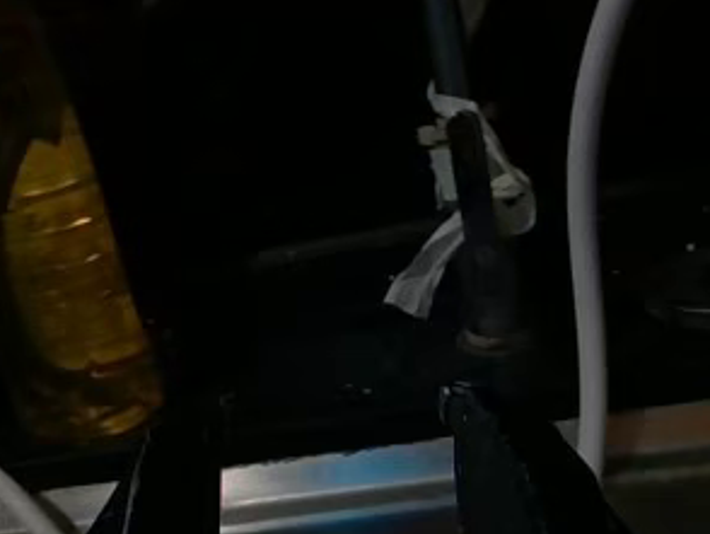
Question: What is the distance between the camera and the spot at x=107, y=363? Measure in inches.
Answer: The spot at x=107, y=363 appears at a camera distance of 18.2in.

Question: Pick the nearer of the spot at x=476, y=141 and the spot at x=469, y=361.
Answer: Between the spot at x=476, y=141 and the spot at x=469, y=361, the lens is nearest to the spot at x=476, y=141.

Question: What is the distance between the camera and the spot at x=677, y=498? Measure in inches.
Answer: In this image, the depth of the spot at x=677, y=498 is roughly 15.5in.

